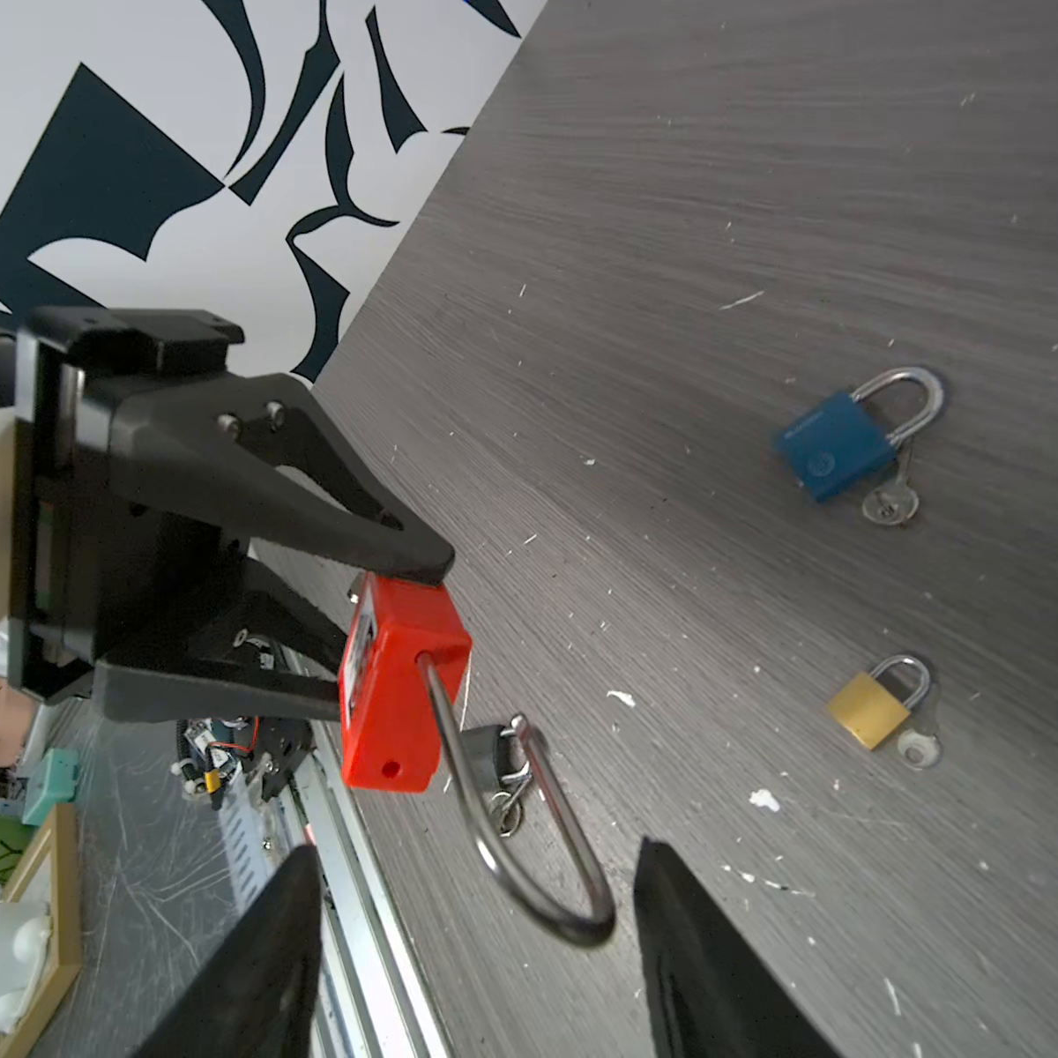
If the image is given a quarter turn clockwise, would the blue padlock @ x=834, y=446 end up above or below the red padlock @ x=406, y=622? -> below
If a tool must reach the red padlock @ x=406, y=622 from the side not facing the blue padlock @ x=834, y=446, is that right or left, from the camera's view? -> left
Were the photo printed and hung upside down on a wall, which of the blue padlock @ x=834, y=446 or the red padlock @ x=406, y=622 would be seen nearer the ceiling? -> the red padlock
